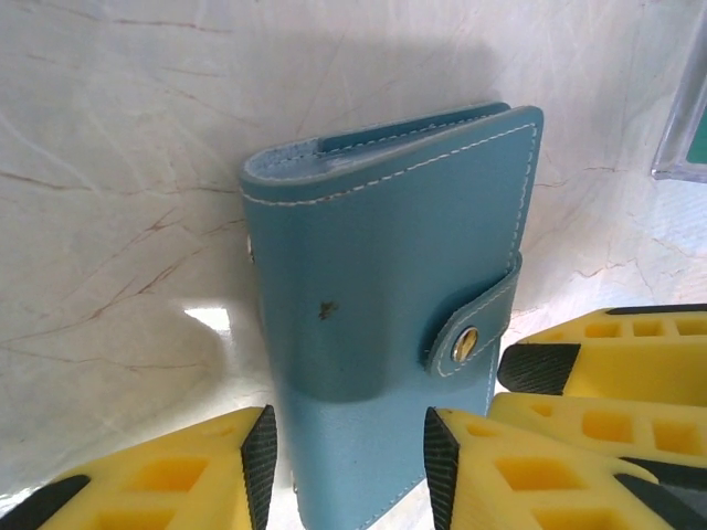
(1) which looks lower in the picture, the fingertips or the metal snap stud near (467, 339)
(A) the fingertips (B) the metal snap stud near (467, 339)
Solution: A
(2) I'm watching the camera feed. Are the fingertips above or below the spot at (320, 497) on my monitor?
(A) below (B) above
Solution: B
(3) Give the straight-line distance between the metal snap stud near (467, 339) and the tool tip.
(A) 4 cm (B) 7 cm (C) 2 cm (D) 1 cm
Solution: A
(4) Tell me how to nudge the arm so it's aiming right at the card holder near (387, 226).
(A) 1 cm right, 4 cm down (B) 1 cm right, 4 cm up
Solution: B
